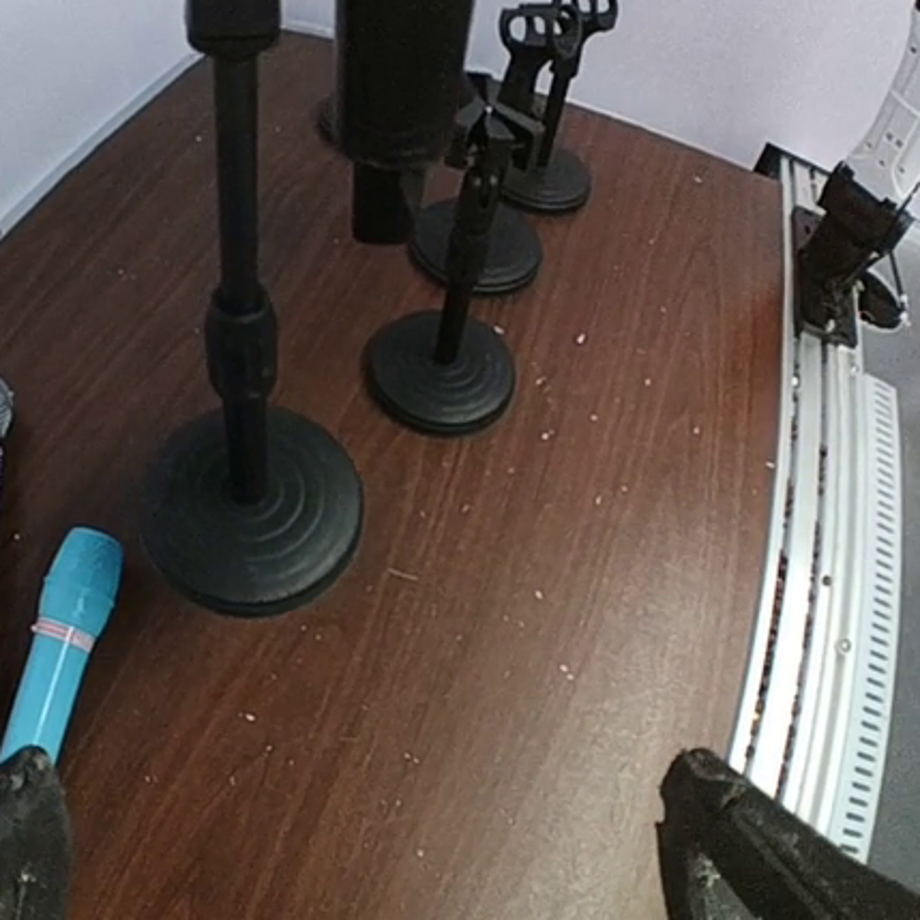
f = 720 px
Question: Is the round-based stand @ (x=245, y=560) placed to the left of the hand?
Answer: yes

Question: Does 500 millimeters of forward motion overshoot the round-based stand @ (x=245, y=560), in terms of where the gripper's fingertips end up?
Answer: yes

